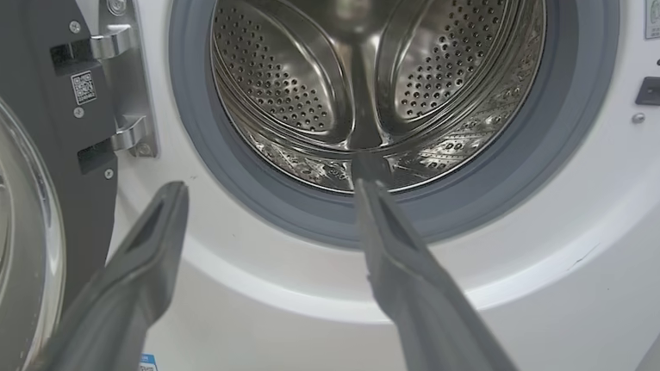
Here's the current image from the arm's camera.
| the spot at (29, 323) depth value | 8 inches |
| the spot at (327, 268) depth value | 18 inches |
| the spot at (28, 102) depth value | 10 inches |
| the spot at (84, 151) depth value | 12 inches |
